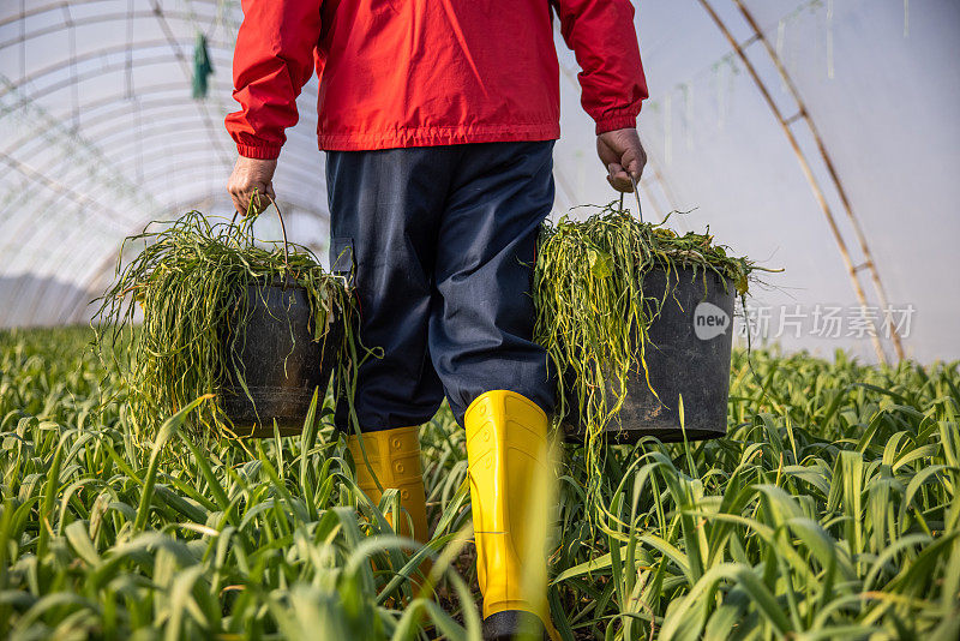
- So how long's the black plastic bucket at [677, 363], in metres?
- 0.342 m.
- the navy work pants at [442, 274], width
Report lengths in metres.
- 0.369 m.
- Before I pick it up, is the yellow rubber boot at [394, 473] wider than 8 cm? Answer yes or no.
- Yes.
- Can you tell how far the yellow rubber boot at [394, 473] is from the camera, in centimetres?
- 177.9 cm.
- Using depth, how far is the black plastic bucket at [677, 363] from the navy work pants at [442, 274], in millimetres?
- 466 mm.
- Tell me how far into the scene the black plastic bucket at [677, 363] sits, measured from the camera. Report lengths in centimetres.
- 173.2 cm.
